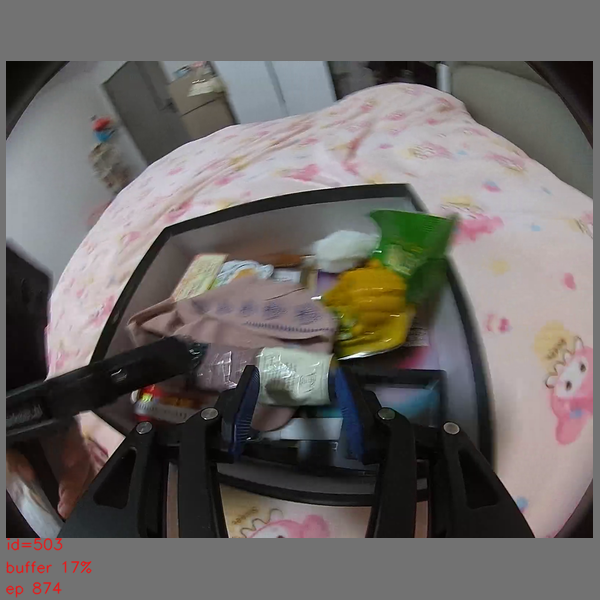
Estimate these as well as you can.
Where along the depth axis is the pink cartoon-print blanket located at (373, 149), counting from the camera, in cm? 36.1
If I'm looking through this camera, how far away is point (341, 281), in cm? 16.1
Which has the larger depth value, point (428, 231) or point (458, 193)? point (458, 193)
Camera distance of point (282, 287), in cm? 17.8
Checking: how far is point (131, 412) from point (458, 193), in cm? 47.9
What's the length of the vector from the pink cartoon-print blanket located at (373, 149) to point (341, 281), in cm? 39.2
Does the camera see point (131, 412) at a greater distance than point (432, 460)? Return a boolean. True
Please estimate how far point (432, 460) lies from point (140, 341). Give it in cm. 23.6
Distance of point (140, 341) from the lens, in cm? 18.0
